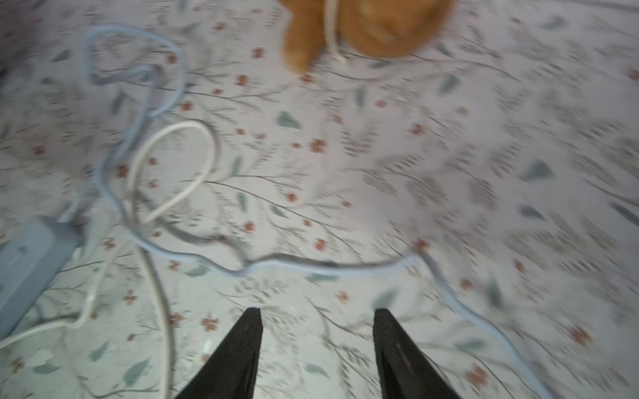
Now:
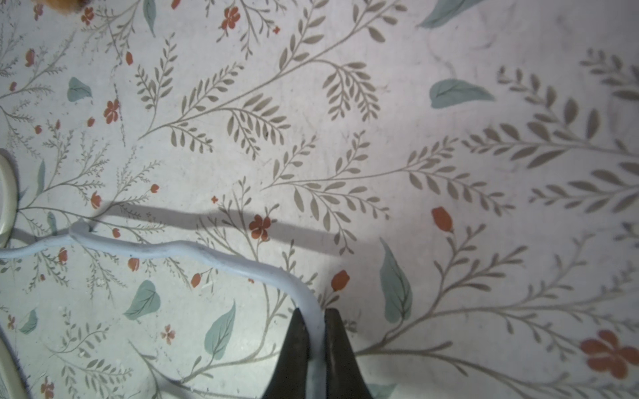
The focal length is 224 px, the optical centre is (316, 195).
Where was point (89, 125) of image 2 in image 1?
[294, 146]
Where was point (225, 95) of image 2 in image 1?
[408, 168]
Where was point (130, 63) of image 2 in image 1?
[339, 123]
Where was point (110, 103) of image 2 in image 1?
[316, 140]
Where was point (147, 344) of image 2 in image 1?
[322, 300]
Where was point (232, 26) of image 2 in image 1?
[415, 133]
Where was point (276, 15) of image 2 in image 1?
[446, 140]
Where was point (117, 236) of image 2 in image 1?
[308, 226]
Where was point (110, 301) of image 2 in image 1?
[291, 267]
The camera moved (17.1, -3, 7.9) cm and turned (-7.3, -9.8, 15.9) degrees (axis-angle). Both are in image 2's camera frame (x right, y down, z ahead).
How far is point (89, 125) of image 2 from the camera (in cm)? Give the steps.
Same point in image 1: (294, 146)
Lens distortion: small
Corrected for the turn = (294, 146) rotated by (7.3, 9.8, -15.9) degrees = (315, 119)
Disparity in x = 315 - 89 = 226 px
Pixels from centre = 315 - 316 = -1 px
Depth = (focal length * move right - pixels from centre * move ahead) / disparity = (224 * 17.1 - (-1) * 7.9) / 226 = (3830.4 - (-7.9)) / 226 = 3838.3 / 226 = 17.0 cm
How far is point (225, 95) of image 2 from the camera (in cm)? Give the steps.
Same point in image 1: (408, 168)
Lens distortion: small, but non-square pixels can throw off triangulation
Depth ≈ 13.0 cm
